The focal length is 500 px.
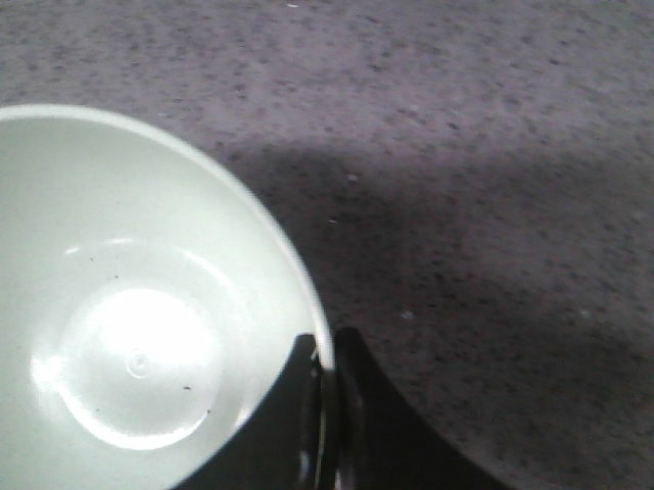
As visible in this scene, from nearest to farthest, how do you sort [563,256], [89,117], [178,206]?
[89,117]
[178,206]
[563,256]

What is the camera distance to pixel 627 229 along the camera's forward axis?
7.71 inches

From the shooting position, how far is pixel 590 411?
18.6 cm

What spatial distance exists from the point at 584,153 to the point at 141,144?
17.0cm

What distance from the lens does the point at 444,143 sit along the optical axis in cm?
21.1

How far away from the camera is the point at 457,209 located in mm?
205

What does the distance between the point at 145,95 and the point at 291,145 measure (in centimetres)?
7.4

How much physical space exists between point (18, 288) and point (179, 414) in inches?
2.26

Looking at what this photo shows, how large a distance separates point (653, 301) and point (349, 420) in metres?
0.163

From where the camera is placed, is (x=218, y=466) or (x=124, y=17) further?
(x=124, y=17)

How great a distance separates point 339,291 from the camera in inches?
8.08

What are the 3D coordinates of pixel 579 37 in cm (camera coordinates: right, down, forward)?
(10.7, -8.2, 21.2)

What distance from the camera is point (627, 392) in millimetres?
186

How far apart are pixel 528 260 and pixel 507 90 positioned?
7.2 cm

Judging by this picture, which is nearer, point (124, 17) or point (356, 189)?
point (356, 189)

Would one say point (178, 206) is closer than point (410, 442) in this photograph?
No

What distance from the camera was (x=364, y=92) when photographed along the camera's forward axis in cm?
21.9

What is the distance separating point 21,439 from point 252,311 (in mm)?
72

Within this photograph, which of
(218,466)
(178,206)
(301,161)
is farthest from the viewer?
(301,161)

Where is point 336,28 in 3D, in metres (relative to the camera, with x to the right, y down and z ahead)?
(0.006, -0.092, 0.226)

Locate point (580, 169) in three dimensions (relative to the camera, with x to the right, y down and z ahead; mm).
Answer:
(102, -25, 202)

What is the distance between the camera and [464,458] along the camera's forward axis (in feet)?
0.213

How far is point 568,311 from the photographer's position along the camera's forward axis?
193 mm
